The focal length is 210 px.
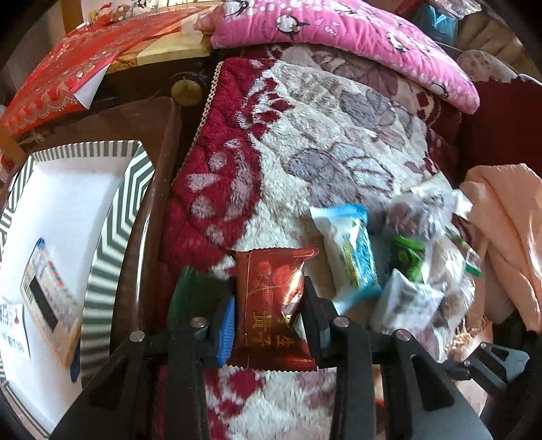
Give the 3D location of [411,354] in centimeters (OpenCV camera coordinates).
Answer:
(5.0, 4.5, 5.1)

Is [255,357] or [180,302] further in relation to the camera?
[180,302]

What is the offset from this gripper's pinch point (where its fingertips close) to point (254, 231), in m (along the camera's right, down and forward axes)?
(-0.012, -0.032, 0.034)

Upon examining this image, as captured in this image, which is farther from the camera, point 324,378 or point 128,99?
point 128,99

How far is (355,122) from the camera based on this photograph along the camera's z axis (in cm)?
24.8

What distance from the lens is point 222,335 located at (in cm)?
7.4

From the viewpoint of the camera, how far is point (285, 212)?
16.7 centimetres

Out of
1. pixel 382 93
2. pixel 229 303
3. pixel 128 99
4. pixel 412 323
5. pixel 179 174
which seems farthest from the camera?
pixel 128 99

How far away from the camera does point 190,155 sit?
0.208 m

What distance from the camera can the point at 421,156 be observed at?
27.7 centimetres

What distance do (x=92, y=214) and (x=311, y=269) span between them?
0.650 feet

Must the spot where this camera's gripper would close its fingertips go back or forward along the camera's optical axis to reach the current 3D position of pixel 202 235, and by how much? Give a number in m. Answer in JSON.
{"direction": "forward", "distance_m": 0.035}

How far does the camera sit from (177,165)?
0.212 meters

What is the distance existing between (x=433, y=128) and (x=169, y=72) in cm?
58.0

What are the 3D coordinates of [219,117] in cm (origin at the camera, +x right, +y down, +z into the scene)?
(-6.4, -13.8, 22.8)

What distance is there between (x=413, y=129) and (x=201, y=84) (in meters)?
0.442

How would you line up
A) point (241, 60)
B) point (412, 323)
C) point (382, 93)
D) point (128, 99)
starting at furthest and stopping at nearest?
point (128, 99), point (382, 93), point (241, 60), point (412, 323)

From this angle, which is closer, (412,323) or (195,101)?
(412,323)

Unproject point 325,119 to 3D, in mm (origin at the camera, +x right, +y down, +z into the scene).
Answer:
(69, -135, 228)

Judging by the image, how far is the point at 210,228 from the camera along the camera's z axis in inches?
6.53

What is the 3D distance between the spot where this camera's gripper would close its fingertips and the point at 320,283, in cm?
4.6

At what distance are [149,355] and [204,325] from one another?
0.027 metres

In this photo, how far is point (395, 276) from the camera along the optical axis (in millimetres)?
124

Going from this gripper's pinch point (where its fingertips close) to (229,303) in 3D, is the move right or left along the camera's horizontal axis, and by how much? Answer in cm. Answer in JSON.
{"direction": "left", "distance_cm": 1.9}

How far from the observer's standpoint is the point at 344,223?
150 mm

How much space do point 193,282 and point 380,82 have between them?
412 millimetres

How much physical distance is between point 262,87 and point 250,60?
0.164 ft
